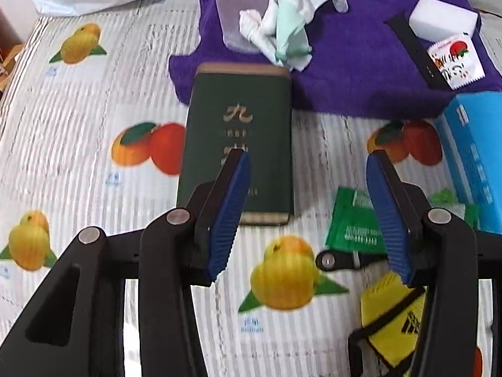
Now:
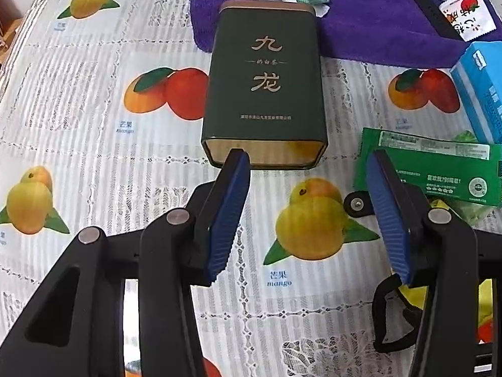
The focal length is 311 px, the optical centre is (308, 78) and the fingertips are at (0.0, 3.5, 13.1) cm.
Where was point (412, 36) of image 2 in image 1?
[394, 90]
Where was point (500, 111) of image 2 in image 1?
[479, 170]
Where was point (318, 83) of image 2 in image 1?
[287, 154]
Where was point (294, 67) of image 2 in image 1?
[264, 137]
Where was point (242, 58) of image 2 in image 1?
[214, 128]
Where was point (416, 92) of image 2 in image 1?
[397, 145]
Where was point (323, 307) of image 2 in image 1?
[293, 352]
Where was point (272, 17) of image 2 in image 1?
[244, 83]
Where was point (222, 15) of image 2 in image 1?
[196, 79]
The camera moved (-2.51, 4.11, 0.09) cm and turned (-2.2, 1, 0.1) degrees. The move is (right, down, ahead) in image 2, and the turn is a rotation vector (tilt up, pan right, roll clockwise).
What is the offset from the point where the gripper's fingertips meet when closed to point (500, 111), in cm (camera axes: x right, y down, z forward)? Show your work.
Match in image 1: (479, 170)
Lens distortion: too large to triangulate
Depth by eye ≈ 23.7 cm
Right of the camera ≈ 17.0 cm
Down from the camera ≈ 2.9 cm
Offset = (right, down, depth) - fingertips = (17.0, 2.9, 23.7) - (0.0, 3.5, 13.1) = (17.0, -0.6, 10.6) cm
Between the fingers? no
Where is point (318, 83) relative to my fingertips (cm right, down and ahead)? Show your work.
Match in image 1: (287, 154)
Lens distortion: small
Without the rotation = (287, 154) rotated by (2.2, -1, -0.1) degrees = (282, 142)
Disparity in y = 142 - 83 = 59 px
Pixels from centre = 142 - 78 = 64 px
Depth = (focal length * move down - pixels from centre * move ahead) / disparity = (311 * 4.11 - 64 * 0.09) / 59 = (1278.21 - 5.76) / 59 = 1272.45 / 59 = 21.6 cm
Right of the camera = (x - centre x) * depth / focal length = (318 - 308) * 21.6 / 311 = 0.7 cm
Down from the camera = (y - centre y) * depth / focal length = (83 - 78) * 21.6 / 311 = 0.3 cm
Offset = (right, down, depth) - fingertips = (0.7, 0.3, 21.6) - (0.0, 3.5, 13.1) = (0.7, -3.2, 8.5) cm
Between the fingers? no
